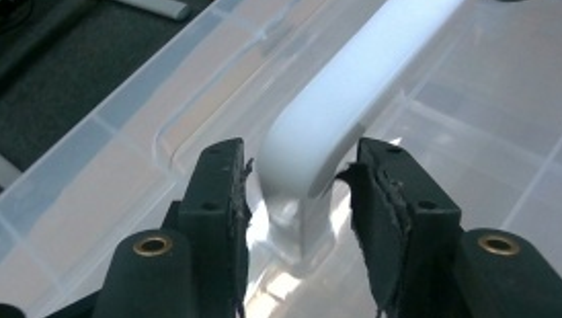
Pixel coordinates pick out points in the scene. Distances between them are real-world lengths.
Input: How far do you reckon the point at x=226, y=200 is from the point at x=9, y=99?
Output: approximately 1.71m
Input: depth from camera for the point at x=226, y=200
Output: approximately 0.08m
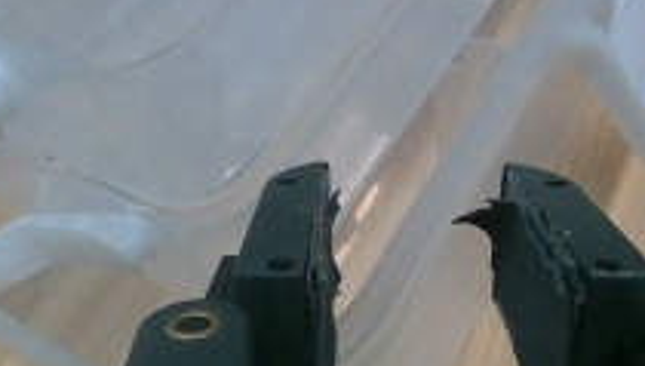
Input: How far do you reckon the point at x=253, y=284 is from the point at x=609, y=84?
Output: approximately 0.12m
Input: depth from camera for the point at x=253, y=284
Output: approximately 0.08m
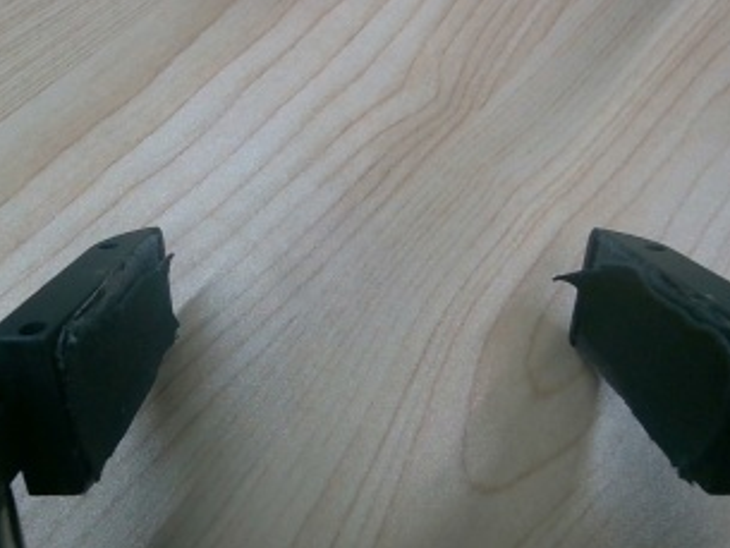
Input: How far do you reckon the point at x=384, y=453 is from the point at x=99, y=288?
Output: approximately 0.05m
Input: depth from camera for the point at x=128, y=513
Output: approximately 0.09m
